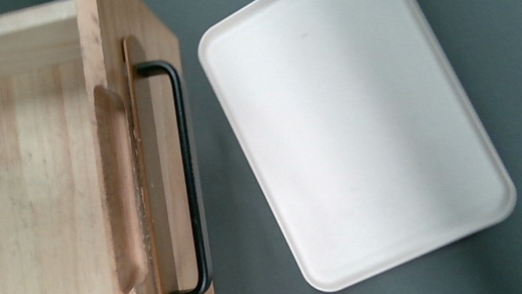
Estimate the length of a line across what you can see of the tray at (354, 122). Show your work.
Real size ≈ 27.2 cm
Edge pixels: (252, 169), (452, 69)
Apparent size = √((452 - 252)² + (169 - 69)²) = 224 px
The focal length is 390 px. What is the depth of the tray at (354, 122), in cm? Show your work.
Distance from the camera = focal length × real size / apparent size = 390 × 27.2 / 224 = 47.4 cm
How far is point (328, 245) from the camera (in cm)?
49.4
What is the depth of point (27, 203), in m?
0.351
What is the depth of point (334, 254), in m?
0.492
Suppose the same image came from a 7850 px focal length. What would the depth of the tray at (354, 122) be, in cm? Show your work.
Distance from the camera = focal length × real size / apparent size = 7850 × 27.2 / 224 = 953.2 cm
